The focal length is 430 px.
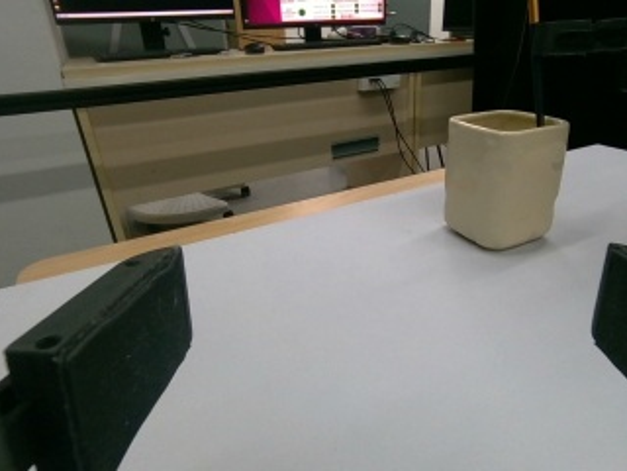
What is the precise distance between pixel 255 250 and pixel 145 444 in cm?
21.3

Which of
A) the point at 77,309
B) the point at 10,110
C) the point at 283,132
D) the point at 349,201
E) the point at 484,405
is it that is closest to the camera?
the point at 77,309

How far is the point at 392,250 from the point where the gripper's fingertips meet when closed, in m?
0.283

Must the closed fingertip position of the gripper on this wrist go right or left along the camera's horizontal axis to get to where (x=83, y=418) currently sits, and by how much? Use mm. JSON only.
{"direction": "left", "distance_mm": 51}

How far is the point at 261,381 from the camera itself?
0.256 m

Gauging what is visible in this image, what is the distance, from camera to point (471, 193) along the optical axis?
0.363 metres

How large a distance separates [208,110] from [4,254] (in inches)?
28.59

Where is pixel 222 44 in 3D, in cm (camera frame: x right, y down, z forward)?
(-42.6, -90.6, 204.8)

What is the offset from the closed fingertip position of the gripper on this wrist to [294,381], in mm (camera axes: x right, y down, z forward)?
(-29, 79, 140)

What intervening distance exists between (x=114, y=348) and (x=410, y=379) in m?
0.207

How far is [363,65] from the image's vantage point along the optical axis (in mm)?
1231

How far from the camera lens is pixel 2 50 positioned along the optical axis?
1104 millimetres

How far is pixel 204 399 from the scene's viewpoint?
0.248 metres

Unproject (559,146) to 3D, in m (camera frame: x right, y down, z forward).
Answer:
(0.205, -0.074, 0.338)

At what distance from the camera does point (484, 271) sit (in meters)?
0.341

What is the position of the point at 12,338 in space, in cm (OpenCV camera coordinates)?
(-21.1, 7.3, 31.4)

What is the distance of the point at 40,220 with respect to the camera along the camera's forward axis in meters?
1.301

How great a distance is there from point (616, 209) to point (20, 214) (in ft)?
4.707

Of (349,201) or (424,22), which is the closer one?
(349,201)

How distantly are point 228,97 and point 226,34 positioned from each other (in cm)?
81.8

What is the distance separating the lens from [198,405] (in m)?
0.244

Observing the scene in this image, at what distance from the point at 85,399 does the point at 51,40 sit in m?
1.355

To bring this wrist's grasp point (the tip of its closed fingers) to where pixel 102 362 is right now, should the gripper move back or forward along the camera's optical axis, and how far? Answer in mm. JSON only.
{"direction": "back", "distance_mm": 46}

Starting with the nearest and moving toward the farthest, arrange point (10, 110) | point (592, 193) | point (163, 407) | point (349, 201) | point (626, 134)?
point (163, 407), point (592, 193), point (349, 201), point (10, 110), point (626, 134)

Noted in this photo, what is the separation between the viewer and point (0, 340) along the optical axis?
0.313 meters

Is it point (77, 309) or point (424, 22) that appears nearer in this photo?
point (77, 309)
